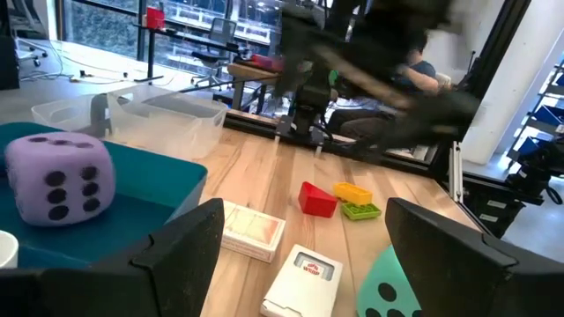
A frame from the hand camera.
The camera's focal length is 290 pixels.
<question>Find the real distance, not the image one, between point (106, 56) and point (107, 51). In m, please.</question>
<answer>0.142m</answer>
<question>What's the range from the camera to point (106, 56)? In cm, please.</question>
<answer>460.7cm</answer>
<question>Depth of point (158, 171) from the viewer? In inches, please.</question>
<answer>14.5in</answer>
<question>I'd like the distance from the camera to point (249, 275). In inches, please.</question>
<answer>12.0in</answer>
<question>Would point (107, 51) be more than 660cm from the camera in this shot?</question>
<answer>No</answer>
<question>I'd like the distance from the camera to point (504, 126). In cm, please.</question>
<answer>352.3cm</answer>
